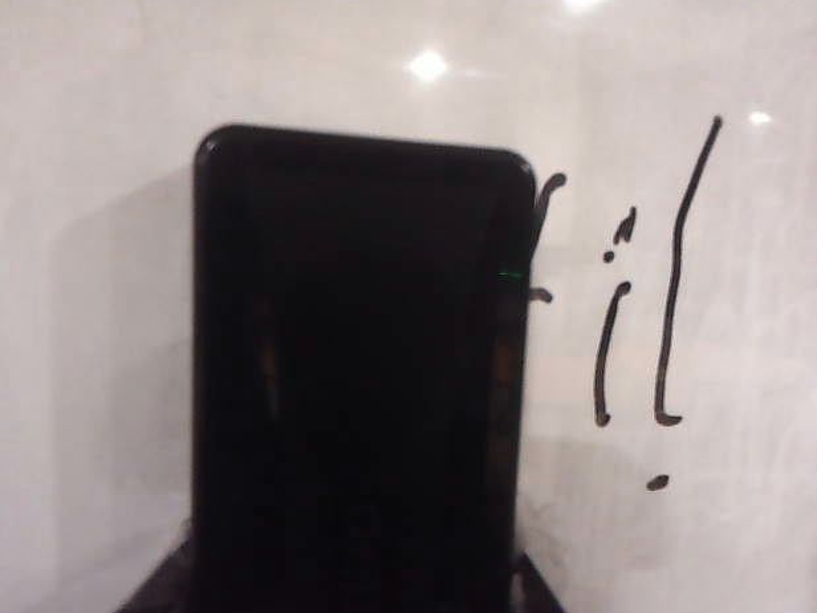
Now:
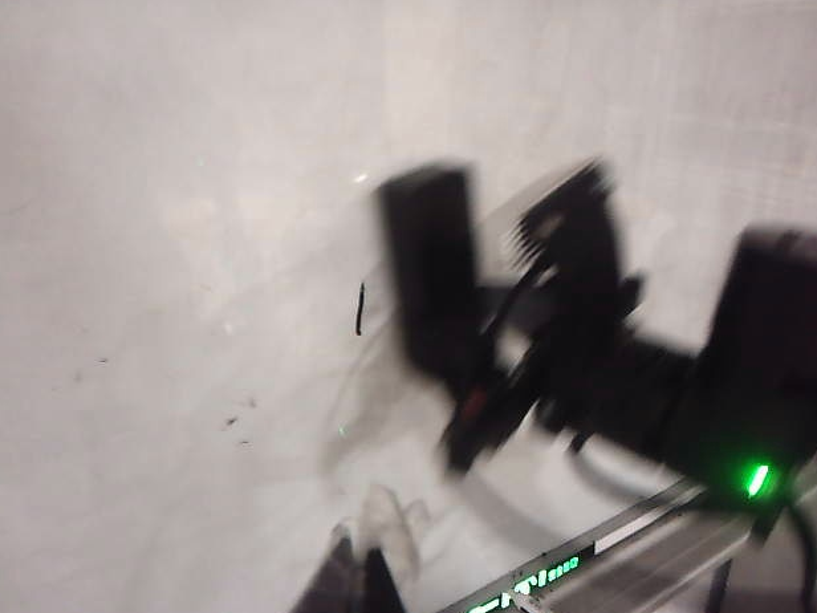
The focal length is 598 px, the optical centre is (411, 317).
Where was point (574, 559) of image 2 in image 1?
out of view
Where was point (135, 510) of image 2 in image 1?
out of view
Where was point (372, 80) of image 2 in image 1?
out of view
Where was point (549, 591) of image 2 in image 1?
out of view
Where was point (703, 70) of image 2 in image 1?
out of view
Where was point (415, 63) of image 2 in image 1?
out of view
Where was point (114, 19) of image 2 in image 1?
out of view
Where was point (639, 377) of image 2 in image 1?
moved
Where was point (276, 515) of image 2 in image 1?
out of view
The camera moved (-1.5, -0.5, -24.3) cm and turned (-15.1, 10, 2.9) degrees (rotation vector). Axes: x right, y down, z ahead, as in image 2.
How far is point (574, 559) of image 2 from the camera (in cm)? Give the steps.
Match in image 1: out of view, so can't triangulate
Estimated depth ≈ 56.5 cm
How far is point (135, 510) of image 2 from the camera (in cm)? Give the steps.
Match in image 1: out of view, so can't triangulate
Estimated depth ≈ 31.3 cm
